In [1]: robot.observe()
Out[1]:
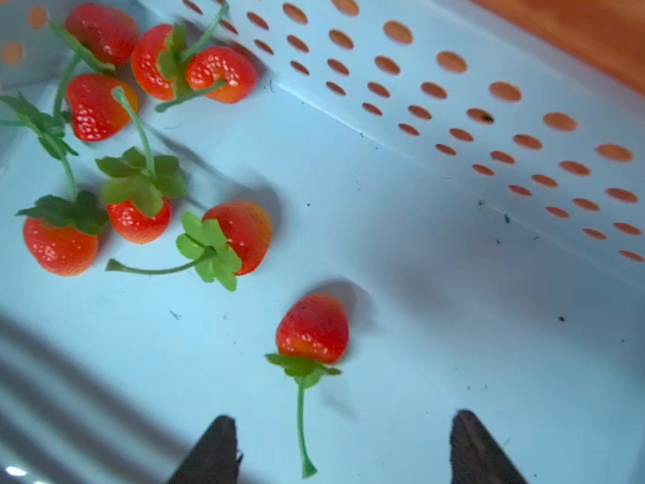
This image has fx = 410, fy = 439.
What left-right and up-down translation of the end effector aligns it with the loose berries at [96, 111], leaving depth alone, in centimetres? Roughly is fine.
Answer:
9 to the left, 5 up
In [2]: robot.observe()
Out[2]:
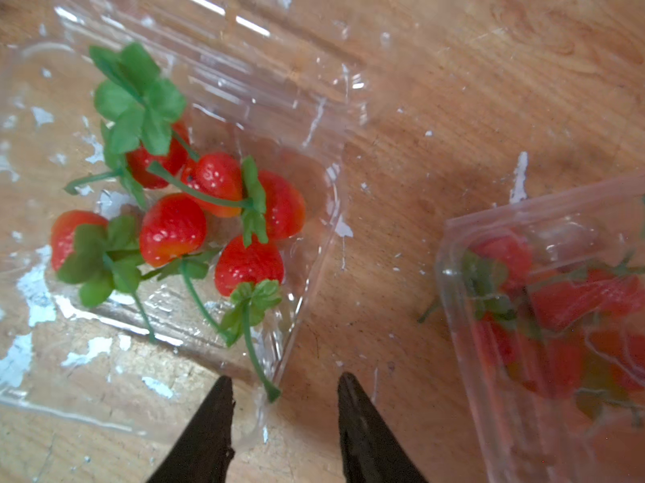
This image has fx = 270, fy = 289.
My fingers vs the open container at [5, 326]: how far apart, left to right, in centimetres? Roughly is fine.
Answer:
12 to the left
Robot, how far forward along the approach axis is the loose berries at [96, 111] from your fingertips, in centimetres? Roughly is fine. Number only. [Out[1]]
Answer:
8
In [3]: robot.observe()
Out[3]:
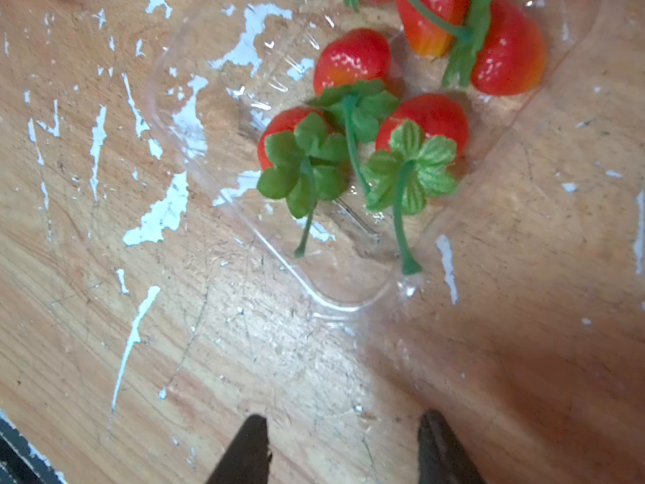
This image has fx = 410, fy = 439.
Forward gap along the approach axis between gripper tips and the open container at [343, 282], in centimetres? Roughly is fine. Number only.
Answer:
5
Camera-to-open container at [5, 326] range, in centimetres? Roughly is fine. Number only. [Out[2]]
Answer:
11
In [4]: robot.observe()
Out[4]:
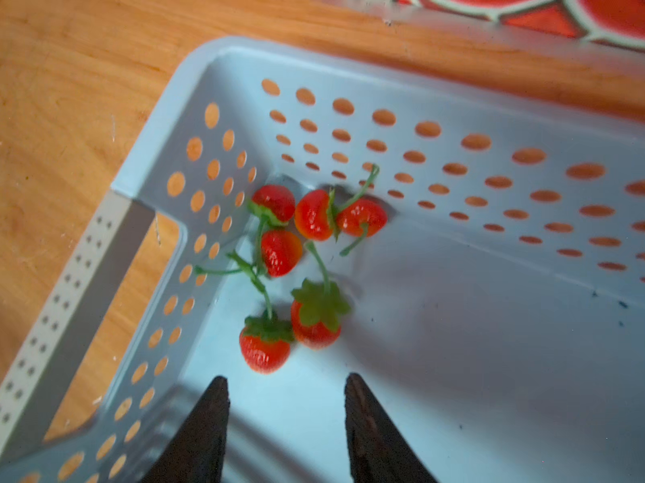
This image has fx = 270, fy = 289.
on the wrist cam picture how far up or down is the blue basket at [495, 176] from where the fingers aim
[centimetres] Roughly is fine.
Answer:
6 up
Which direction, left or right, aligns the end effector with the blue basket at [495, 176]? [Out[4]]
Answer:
right
